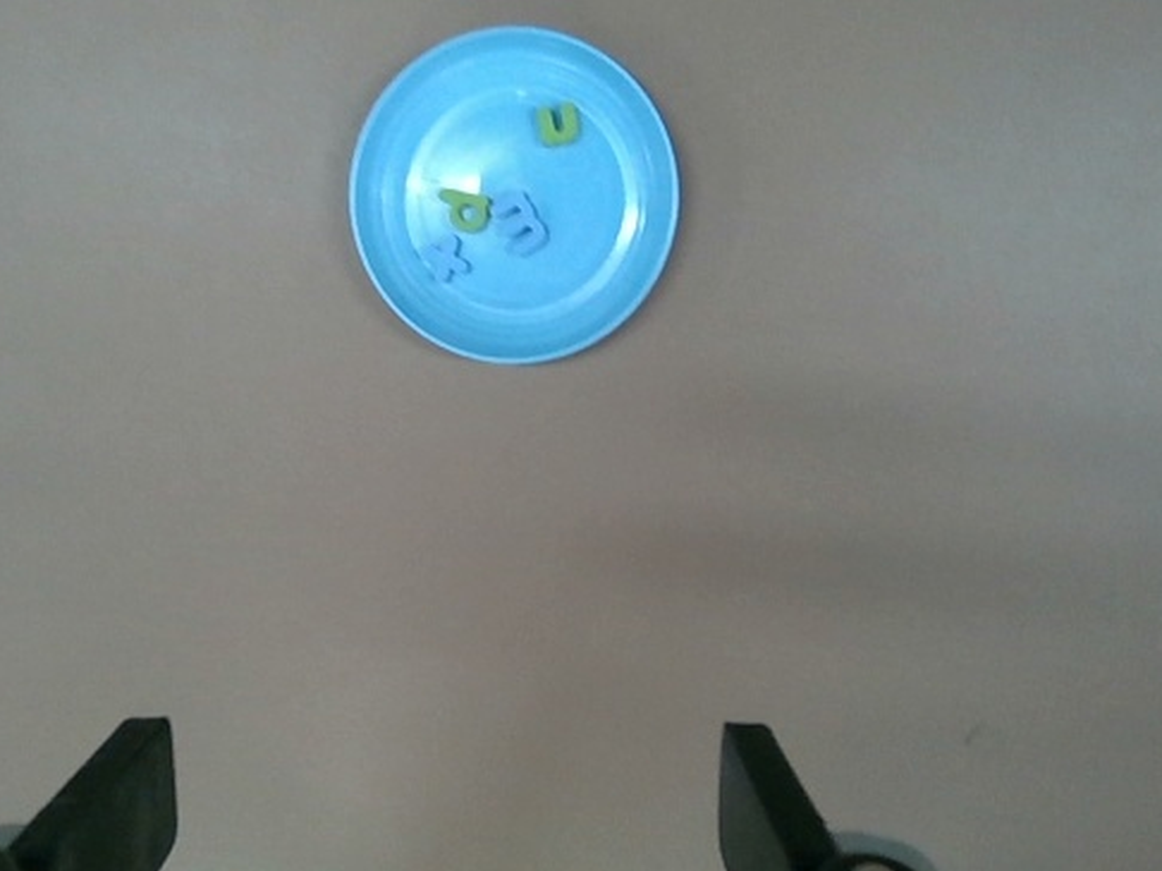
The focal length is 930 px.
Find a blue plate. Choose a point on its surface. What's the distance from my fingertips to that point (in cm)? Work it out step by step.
Where the fingertips would meet: pixel (446, 774), depth ≈ 16.4 cm
Blue plate: pixel (515, 173), depth ≈ 57.7 cm
Forward = object depth - fingertip depth = 57.7 - 16.4 = 41.3 cm
Right of the fingertips ≈ 1.7 cm
Down from the fingertips ≈ -21.8 cm
Distance = √(forward² + right² + down²) = √(41.3² + 1.7² + (-21.8)²) = 46.7 cm
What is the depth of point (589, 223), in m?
0.58
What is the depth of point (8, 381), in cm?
61.8
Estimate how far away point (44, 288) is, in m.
0.61
